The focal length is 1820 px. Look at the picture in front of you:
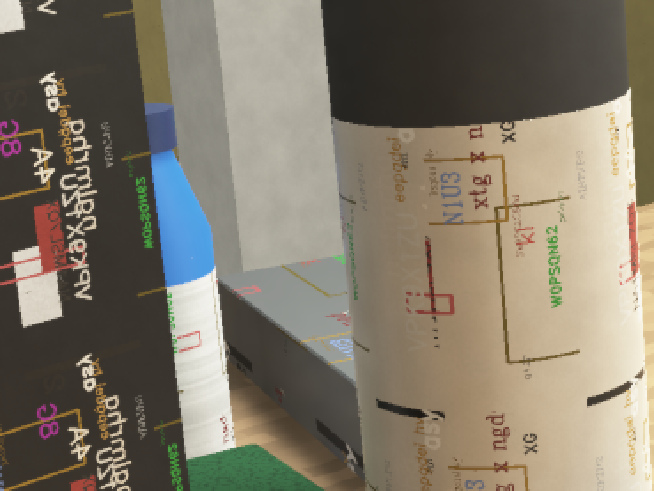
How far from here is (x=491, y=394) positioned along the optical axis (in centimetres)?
44.4

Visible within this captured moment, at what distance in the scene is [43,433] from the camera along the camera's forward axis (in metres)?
0.383

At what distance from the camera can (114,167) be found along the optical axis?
386 millimetres

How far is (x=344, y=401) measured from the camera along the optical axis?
633mm

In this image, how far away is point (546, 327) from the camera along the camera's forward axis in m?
0.441

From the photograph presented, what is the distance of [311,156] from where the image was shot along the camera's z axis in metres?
2.844
